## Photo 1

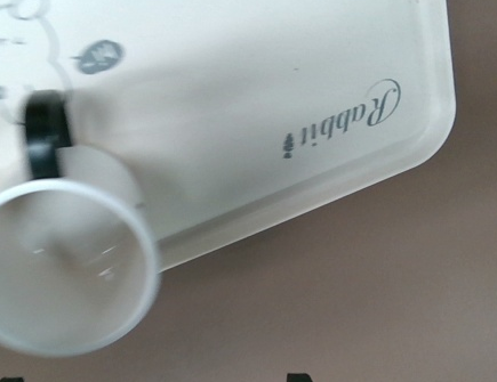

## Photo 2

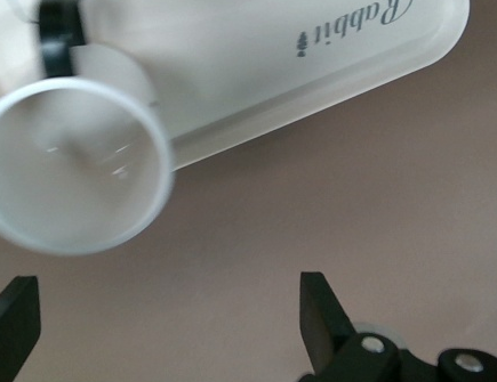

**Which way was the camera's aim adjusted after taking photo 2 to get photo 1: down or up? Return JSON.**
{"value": "up"}

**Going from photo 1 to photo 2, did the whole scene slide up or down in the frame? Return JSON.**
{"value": "up"}

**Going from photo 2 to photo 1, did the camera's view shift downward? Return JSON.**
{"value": "no"}

